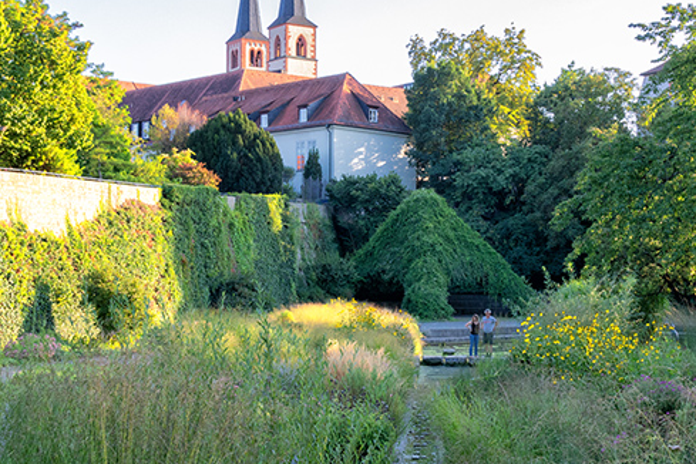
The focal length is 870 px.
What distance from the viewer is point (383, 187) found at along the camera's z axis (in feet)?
114

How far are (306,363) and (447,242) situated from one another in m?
25.6

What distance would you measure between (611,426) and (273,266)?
902 inches

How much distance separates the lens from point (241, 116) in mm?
35634

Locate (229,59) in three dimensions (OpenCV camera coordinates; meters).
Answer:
(-10.23, -15.06, 76.91)

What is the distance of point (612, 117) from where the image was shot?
114 ft

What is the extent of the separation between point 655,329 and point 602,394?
5.92 m

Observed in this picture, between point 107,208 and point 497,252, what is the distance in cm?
1708

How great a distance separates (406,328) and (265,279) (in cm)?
925

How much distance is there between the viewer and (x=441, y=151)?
40.4 metres

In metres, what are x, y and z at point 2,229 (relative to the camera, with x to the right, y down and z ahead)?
(-6.29, -0.03, 16.17)

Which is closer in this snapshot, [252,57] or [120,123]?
[120,123]

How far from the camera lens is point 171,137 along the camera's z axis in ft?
129

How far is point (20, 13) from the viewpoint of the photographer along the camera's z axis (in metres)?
22.7

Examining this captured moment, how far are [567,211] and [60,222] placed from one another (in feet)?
34.6

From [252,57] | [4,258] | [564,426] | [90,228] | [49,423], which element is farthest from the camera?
[252,57]

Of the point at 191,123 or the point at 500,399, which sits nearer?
the point at 500,399

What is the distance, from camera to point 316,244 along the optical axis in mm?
31700

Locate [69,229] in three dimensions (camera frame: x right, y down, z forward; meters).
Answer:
(-5.78, -0.03, 18.37)

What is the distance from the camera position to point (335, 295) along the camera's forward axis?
1211 inches

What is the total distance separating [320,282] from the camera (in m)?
30.9

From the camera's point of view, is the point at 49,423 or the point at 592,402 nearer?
the point at 49,423

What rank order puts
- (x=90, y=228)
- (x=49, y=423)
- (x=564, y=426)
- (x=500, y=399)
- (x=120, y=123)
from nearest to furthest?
1. (x=49, y=423)
2. (x=564, y=426)
3. (x=500, y=399)
4. (x=90, y=228)
5. (x=120, y=123)
